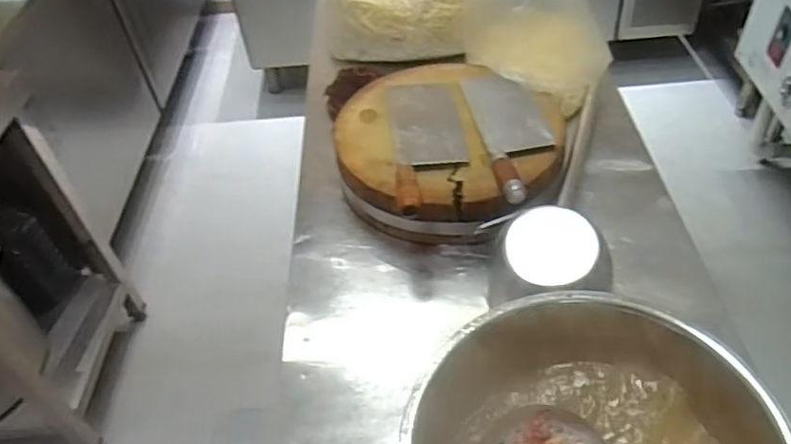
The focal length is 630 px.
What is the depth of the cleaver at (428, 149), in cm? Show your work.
Endpoints: (403, 84), (415, 213)
Actual size ≈ 19.9 cm
Apparent size = √((415 − 403)² + (213 − 84)²) = 130 px
Distance from the camera = focal length × actual size ÷ apparent size = 630 × 19.9 ÷ 130 = 96.4 cm
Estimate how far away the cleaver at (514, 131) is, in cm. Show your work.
Endpoints: (477, 75), (526, 200)
Actual size ≈ 20.7 cm
Apparent size = √((526 − 477)² + (200 − 75)²) = 134 px
Distance from the camera = focal length × actual size ÷ apparent size = 630 × 20.7 ÷ 134 = 97.3 cm
